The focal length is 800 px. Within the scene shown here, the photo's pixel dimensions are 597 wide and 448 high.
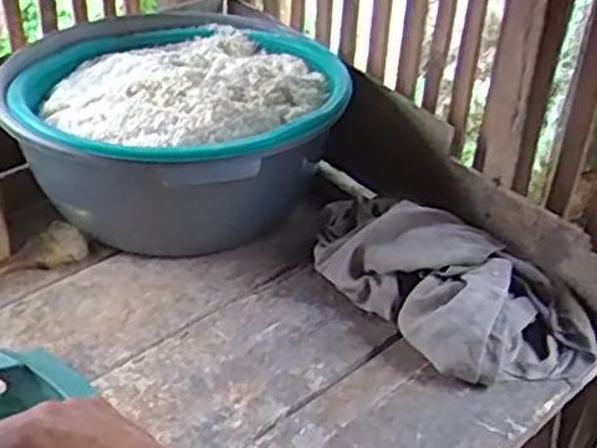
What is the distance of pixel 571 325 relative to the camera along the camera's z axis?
32.59 inches

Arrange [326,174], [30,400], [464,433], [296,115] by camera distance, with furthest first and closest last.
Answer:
[326,174] > [296,115] > [464,433] > [30,400]

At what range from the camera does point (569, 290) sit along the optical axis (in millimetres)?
843

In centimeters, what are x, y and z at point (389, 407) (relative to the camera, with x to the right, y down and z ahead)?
(8.9, 17.8, 77.7)

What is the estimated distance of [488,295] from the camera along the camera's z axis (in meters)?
0.792

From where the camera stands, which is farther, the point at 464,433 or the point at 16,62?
the point at 16,62

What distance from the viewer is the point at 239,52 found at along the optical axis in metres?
1.070

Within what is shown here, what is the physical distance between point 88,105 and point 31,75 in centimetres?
12.7

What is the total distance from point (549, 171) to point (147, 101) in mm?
1382

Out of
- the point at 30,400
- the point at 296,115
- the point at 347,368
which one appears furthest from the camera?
the point at 296,115

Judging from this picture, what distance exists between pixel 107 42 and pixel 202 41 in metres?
0.131

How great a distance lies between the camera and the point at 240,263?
97.0 cm

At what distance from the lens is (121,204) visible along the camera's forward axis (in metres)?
0.895

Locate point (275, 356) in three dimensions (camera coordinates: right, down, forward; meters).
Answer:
(-0.024, 0.139, 0.838)

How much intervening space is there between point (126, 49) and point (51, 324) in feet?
1.393

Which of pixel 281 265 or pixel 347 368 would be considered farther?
pixel 281 265

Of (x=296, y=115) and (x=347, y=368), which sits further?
(x=296, y=115)

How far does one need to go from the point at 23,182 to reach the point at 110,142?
28.2cm

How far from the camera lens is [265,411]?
0.783m

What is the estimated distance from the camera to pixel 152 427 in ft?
2.516

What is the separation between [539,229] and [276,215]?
0.331m

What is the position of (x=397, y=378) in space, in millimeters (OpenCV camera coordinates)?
(100, 157, 811)

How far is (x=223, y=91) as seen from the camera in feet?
3.028
